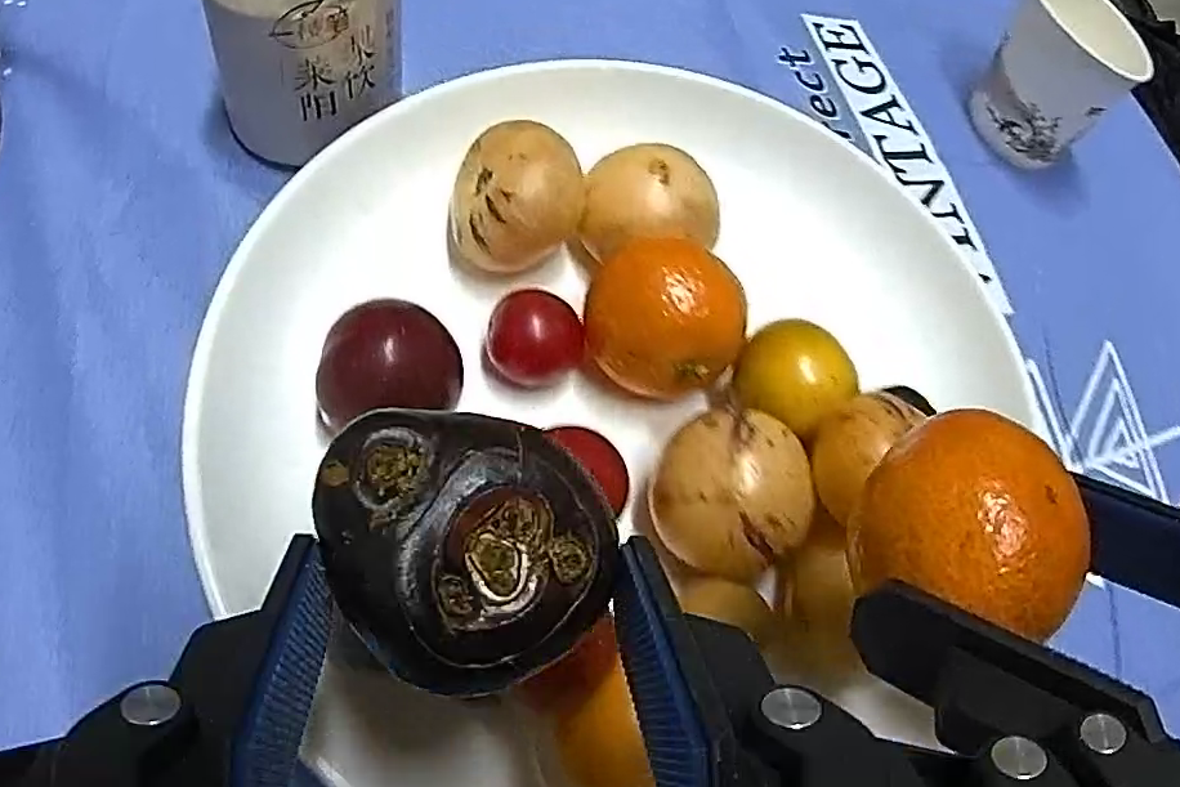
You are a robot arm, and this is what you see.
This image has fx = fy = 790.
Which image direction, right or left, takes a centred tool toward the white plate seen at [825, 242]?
Right.
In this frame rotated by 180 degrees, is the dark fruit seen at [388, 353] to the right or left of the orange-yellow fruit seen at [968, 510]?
Right.
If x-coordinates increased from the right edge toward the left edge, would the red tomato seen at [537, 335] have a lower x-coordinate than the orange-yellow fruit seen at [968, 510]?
No.
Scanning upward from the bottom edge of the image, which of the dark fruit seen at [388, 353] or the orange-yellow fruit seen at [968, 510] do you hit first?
The orange-yellow fruit.
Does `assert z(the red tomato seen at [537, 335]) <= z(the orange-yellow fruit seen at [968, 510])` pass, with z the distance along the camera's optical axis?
No.
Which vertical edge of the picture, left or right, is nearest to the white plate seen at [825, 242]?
Right.
